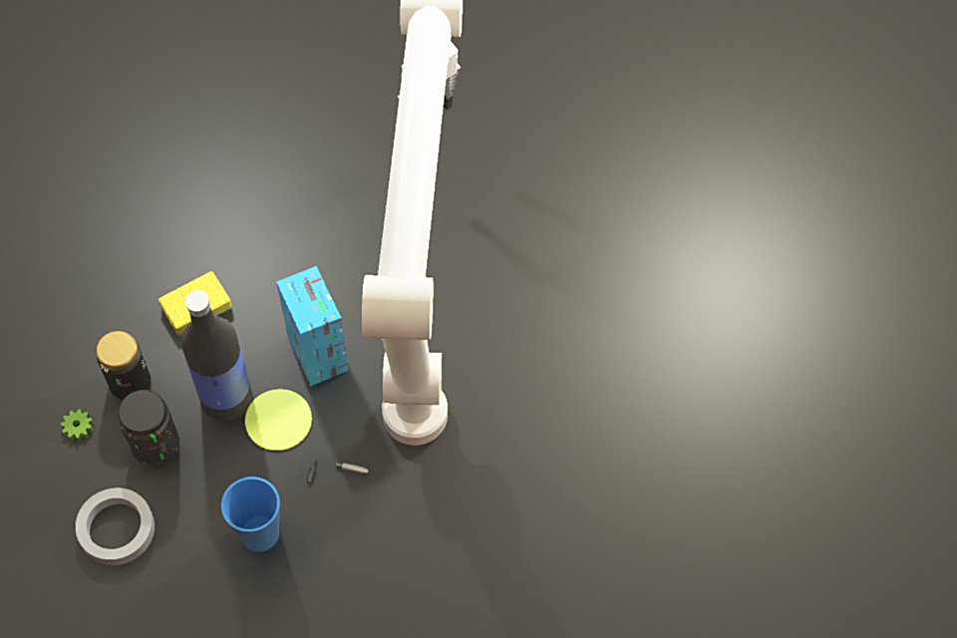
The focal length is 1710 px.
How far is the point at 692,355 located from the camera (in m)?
2.526

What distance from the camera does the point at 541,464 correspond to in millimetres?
2446

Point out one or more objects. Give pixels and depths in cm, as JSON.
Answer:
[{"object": "sponge", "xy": [177, 296], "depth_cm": 253.2}]

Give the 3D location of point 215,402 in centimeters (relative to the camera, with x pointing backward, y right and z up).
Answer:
(-241.7, -37.2, -11.8)

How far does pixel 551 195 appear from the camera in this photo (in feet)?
8.698

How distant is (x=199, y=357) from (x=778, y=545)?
0.843 meters

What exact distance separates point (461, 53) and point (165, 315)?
652 mm

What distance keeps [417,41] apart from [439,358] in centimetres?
44.3

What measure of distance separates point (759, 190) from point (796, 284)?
0.561 feet

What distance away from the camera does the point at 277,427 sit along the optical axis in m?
2.466

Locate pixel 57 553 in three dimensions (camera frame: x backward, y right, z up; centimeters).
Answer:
(-238.1, -58.7, -32.7)

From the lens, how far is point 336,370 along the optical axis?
2493 mm

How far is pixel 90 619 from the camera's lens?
2338mm

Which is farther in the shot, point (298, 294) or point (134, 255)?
point (134, 255)

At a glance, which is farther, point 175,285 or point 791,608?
point 175,285

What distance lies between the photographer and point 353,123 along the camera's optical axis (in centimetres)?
271.1

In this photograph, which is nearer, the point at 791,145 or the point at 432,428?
the point at 432,428

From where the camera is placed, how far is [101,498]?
2393 mm
